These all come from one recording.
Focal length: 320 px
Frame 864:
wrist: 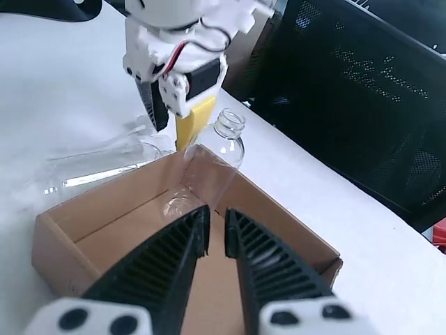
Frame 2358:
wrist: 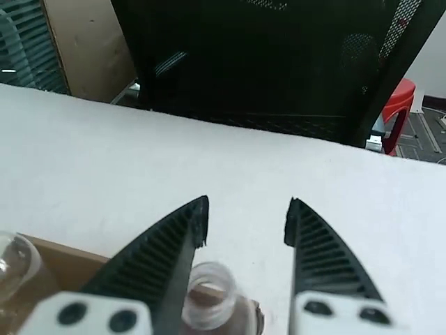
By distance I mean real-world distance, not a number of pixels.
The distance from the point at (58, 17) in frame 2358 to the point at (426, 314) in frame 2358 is 39 inches.
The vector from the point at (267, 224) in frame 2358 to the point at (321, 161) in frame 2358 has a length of 5 inches.
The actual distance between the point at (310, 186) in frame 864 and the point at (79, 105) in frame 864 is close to 12 inches.
